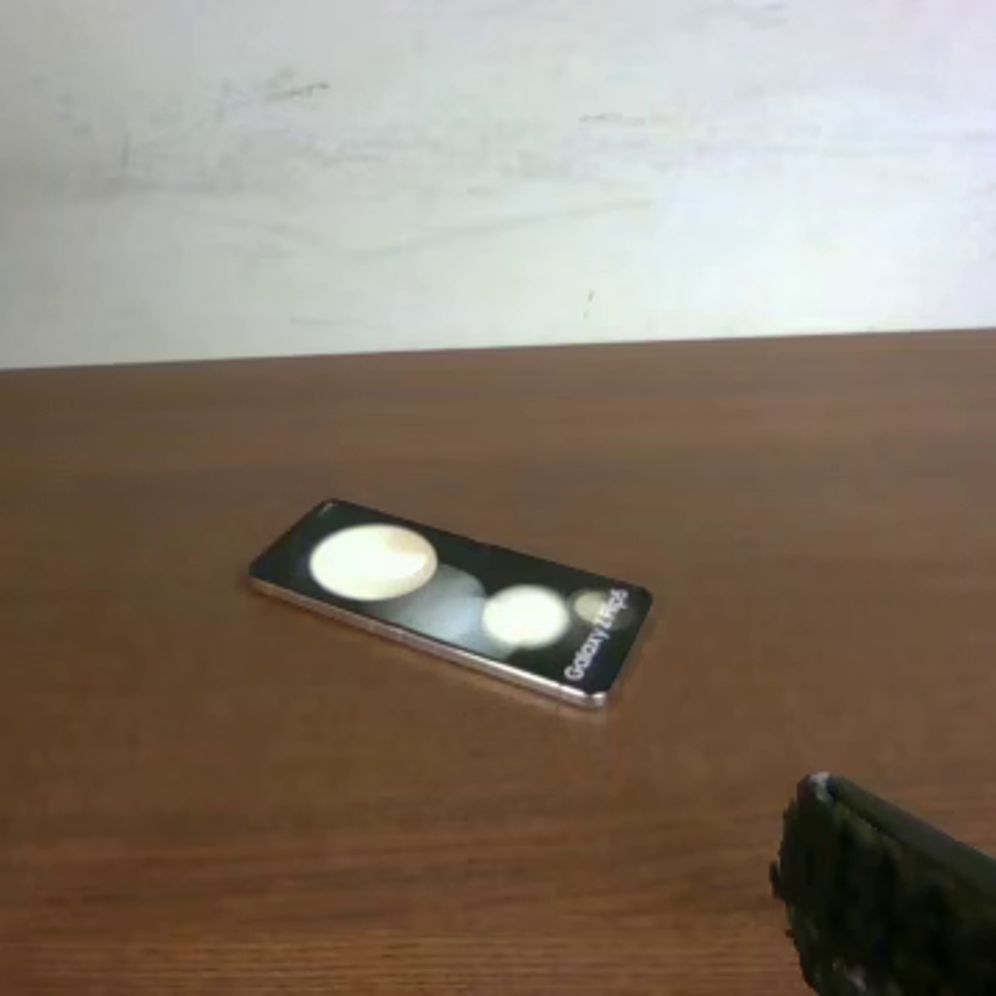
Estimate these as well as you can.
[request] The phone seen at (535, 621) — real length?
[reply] 6.6 inches
